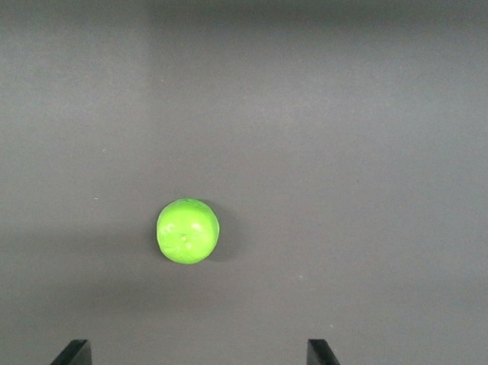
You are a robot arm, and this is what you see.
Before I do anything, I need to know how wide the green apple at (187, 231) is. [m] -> 0.074 m.
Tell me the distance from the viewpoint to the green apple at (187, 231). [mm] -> 414 mm.
